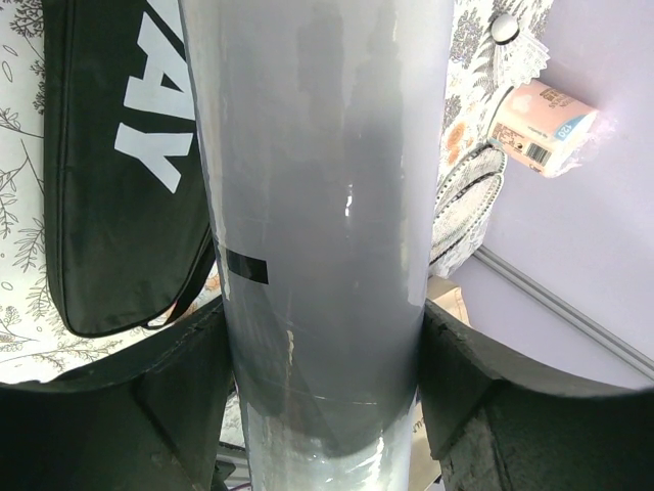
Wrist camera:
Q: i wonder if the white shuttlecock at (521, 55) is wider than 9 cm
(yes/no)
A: No
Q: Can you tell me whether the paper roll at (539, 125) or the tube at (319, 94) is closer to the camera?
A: The tube
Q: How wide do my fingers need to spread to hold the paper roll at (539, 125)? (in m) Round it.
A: 0.12 m
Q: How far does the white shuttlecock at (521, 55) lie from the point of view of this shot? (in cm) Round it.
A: 46 cm
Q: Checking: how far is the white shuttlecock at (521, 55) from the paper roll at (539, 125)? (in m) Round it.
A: 0.12 m
